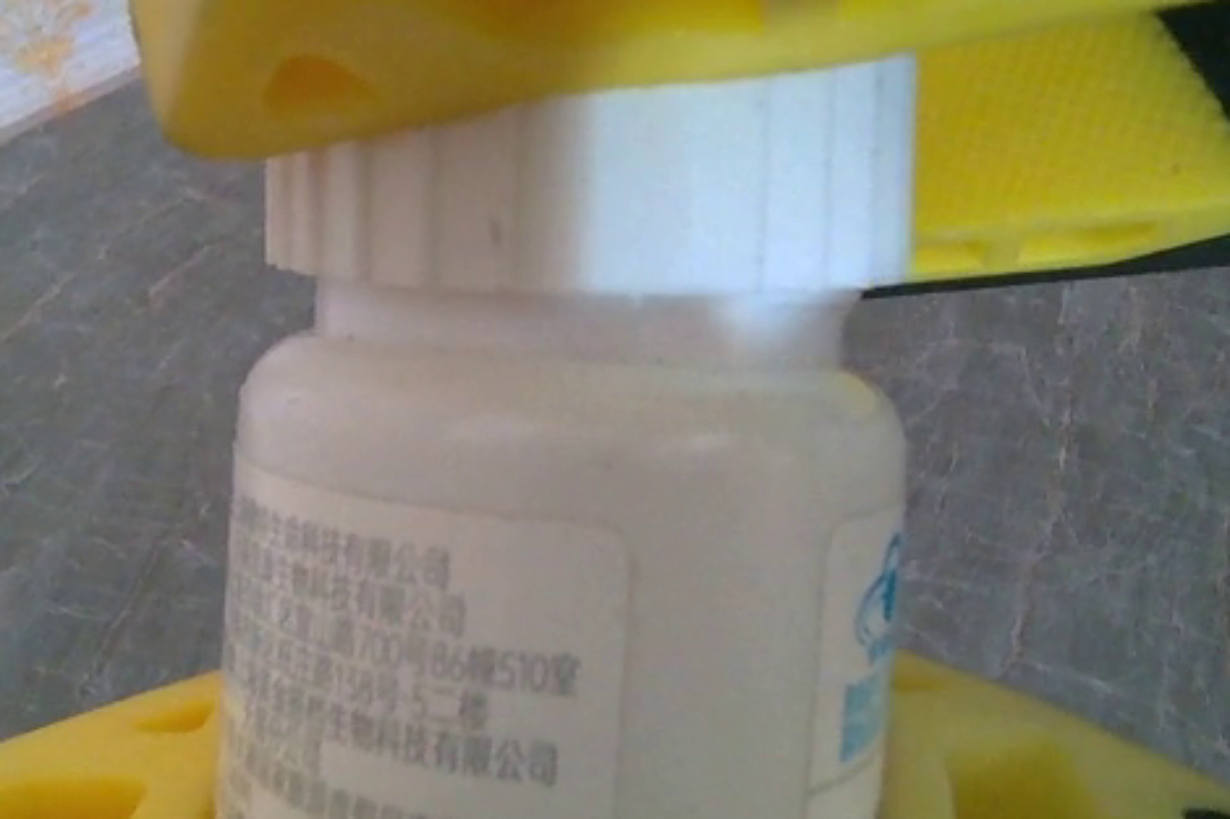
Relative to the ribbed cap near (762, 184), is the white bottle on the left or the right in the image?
left

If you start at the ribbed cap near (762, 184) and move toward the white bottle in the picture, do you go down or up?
down

